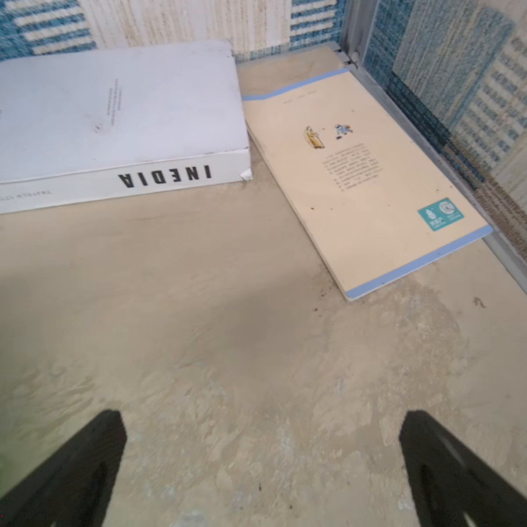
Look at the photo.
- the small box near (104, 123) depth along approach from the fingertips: 261 mm
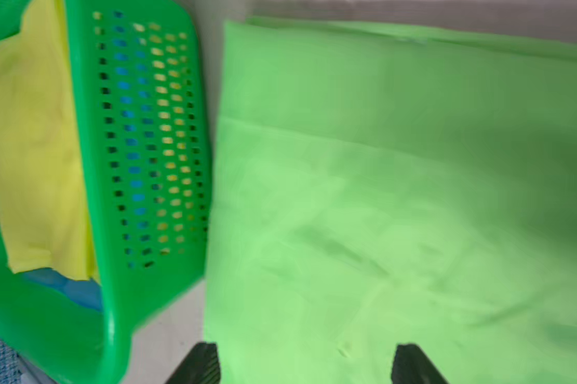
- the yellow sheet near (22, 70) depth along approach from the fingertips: 206 mm
